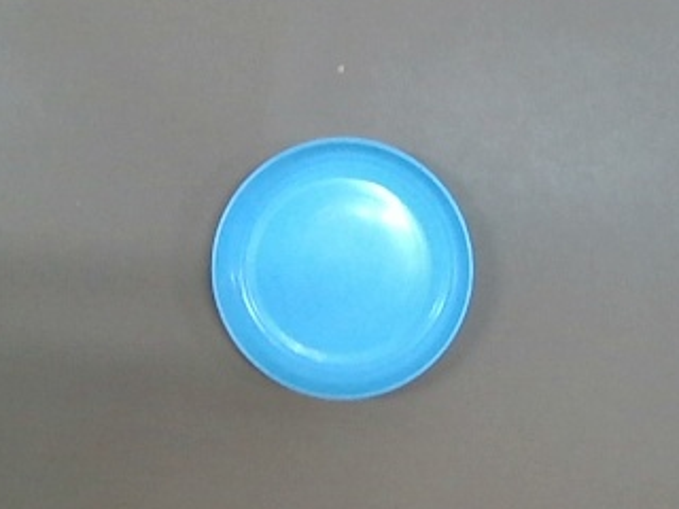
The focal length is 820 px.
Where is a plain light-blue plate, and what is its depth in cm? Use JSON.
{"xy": [342, 249], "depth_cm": 63.8}
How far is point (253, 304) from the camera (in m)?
0.64
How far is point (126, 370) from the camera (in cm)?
65.5
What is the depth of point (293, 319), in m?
0.64
